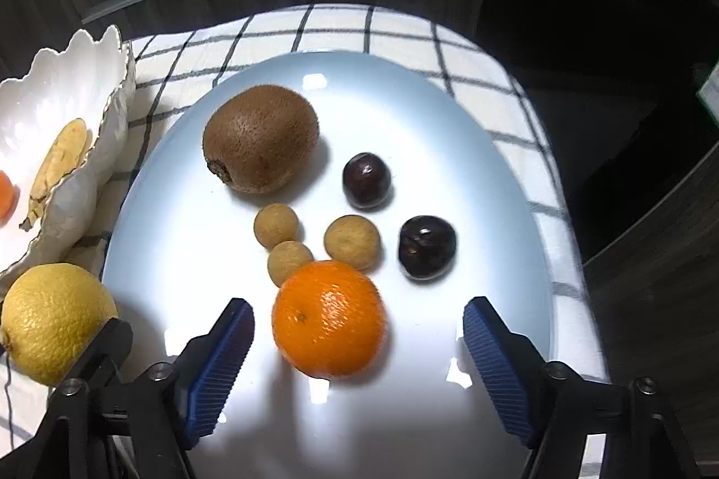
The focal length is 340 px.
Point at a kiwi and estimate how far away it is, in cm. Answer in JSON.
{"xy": [262, 146], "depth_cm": 15.9}
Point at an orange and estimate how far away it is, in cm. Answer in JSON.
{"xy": [329, 318], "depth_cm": 11.9}
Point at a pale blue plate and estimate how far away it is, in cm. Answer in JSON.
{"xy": [220, 438], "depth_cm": 12.6}
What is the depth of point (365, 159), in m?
0.17
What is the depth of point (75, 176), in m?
0.13
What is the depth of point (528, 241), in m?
0.15
